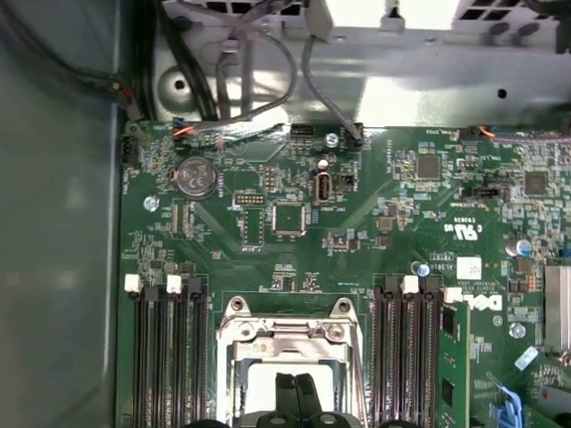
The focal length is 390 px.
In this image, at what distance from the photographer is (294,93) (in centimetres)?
22.5

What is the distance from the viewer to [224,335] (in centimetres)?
20.0

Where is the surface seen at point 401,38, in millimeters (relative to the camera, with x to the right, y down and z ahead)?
(40, -60, 137)

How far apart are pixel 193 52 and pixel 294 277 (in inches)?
5.59

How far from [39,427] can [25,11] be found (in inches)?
5.67

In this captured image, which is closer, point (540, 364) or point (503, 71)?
point (540, 364)

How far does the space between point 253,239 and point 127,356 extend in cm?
9.0

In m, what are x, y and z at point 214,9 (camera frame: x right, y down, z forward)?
(-0.038, -0.111, 0.215)

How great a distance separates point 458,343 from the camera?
181mm

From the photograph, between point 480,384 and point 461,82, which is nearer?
point 480,384

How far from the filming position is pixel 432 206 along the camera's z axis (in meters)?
0.211

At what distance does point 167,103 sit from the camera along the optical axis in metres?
0.225

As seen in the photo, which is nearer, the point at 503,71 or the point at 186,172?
the point at 186,172

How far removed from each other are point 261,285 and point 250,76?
0.388 ft

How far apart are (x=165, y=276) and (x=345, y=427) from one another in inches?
5.15

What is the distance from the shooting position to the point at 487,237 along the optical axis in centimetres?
21.1

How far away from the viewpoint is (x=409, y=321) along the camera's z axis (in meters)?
0.202

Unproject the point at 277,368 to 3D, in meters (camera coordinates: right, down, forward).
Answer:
(-0.004, 0.077, 0.194)

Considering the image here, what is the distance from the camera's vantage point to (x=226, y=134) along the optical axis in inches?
8.26

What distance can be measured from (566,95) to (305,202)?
0.543 ft

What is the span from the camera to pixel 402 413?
0.201 m
